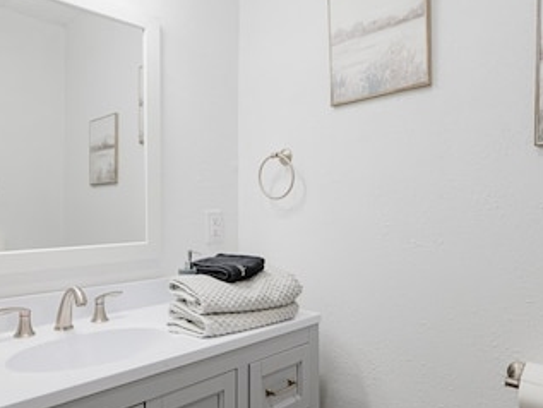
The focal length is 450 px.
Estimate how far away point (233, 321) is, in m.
1.17
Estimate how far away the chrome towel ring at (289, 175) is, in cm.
161.6
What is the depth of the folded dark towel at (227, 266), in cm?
130.2
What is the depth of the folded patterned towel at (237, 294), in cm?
121.3
